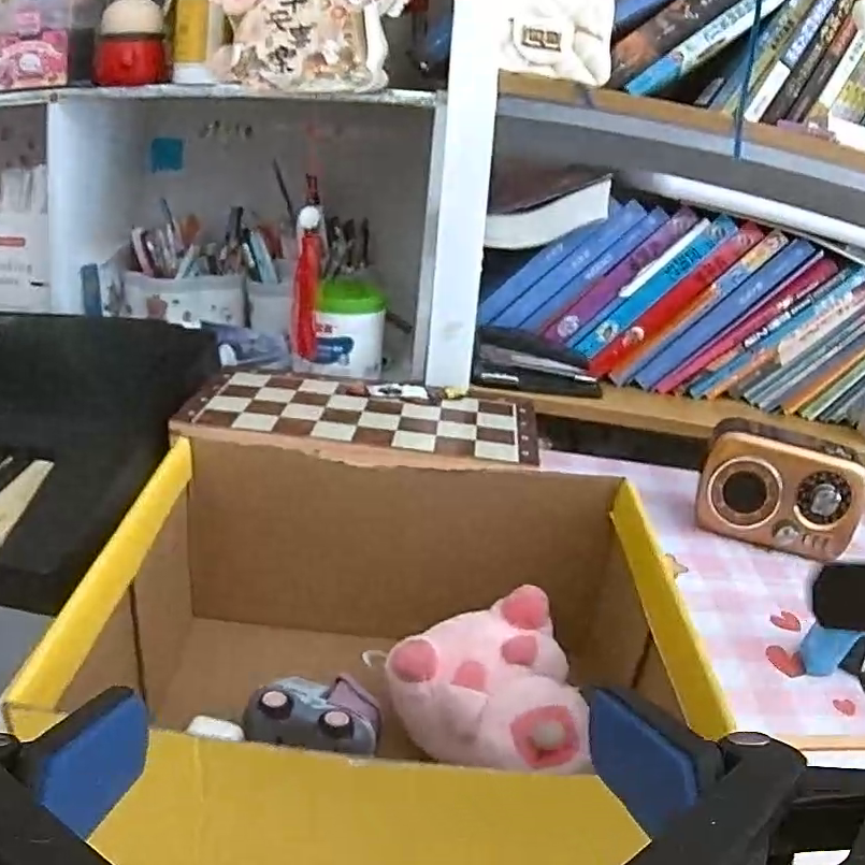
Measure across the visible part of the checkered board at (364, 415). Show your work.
True size ≈ 27.5 cm
Edge pixels: (195, 396), (535, 436)
Size in pixels = sqrt((535 - 195)^2 + (436 - 396)^2) = 342 px
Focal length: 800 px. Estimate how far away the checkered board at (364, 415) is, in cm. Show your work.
Distance from the camera = focal length * true size / size in pixels = 800 * 27.5 / 342 = 64.3 cm
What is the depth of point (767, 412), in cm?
75.5
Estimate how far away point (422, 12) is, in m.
0.609
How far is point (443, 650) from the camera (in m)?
0.348
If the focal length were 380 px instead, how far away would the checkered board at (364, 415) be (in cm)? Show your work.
Distance from the camera = focal length * true size / size in pixels = 380 * 27.5 / 342 = 30.6 cm
